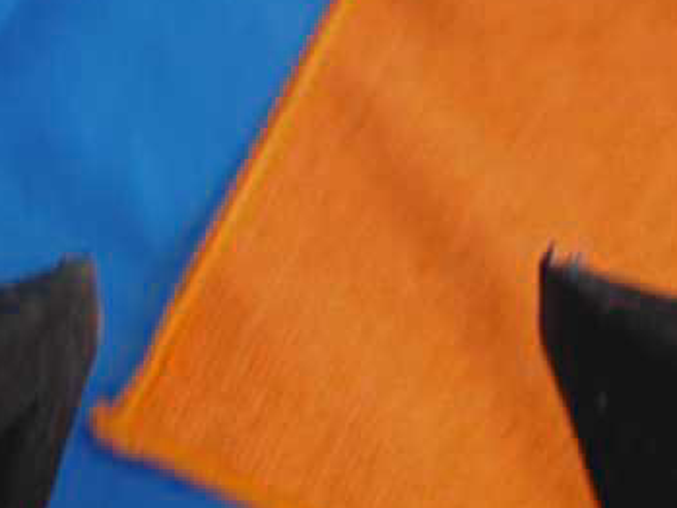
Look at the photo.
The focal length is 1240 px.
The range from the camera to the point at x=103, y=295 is 9.7 in.
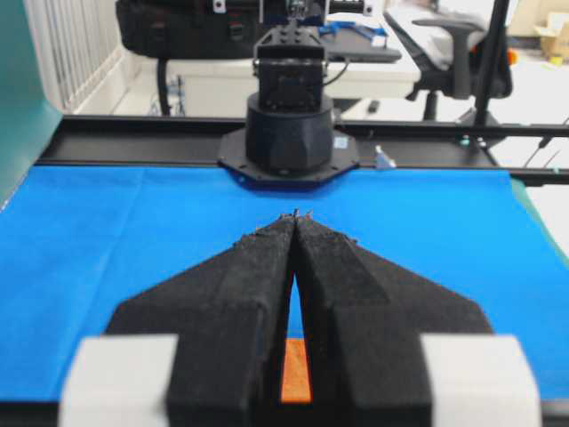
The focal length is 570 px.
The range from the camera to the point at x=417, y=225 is 6.0 in.
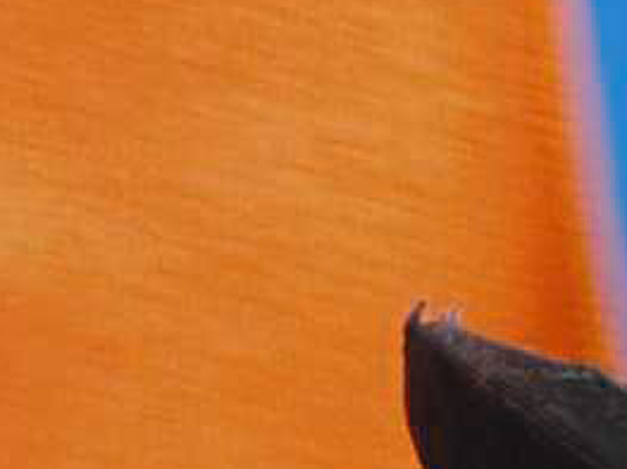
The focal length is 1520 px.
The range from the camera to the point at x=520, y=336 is 9.5 in.
